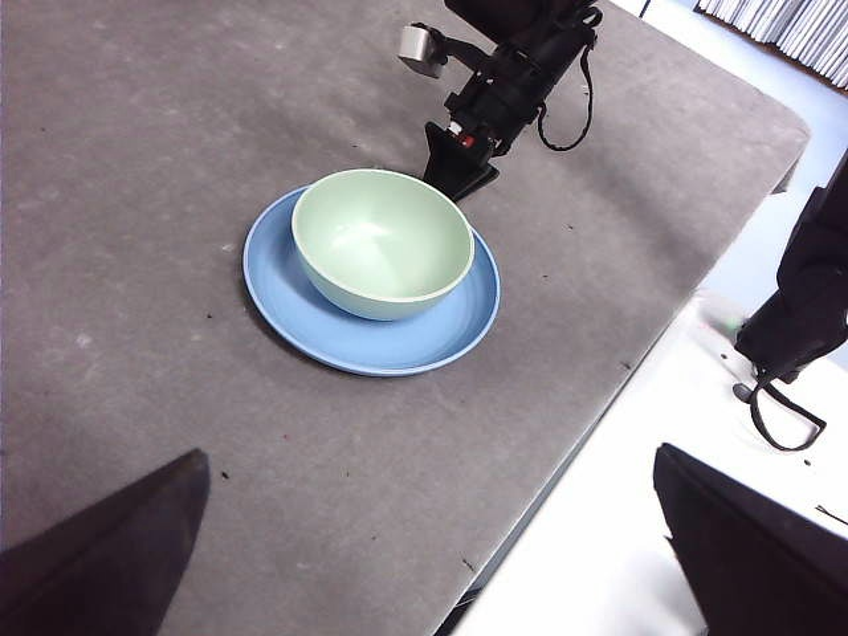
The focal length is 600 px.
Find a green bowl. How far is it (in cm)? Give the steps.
Location: (384, 244)
Edge pixels: (320, 181), (439, 300)
Apparent size = sqrt((439 - 320)^2 + (300 - 181)^2) = 168 px
Actual size ≈ 13.1 cm
Depth = focal length * actual size / apparent size = 600 * 13.1 / 168 = 46.8 cm
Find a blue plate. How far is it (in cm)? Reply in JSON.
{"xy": [351, 343], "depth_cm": 43.7}
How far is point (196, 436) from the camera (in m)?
0.376
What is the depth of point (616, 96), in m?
0.769
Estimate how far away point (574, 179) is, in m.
0.640
